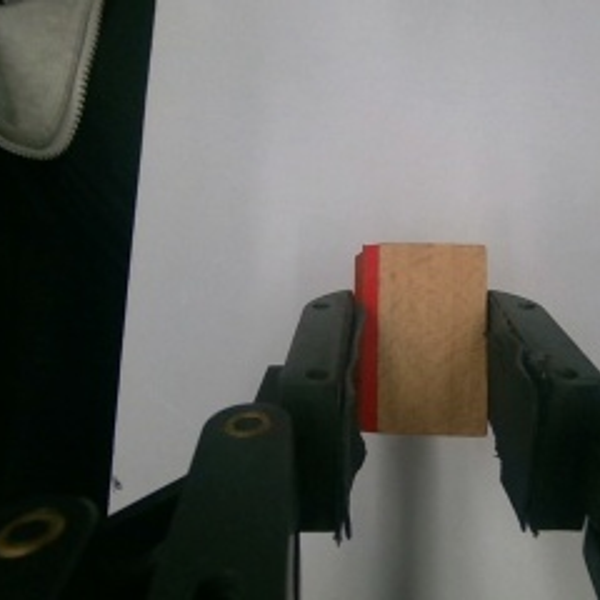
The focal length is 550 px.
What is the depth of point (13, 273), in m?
0.205
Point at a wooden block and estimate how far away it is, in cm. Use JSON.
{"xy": [421, 338], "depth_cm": 8.6}
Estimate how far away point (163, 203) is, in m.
0.150
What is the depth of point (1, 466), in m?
0.185
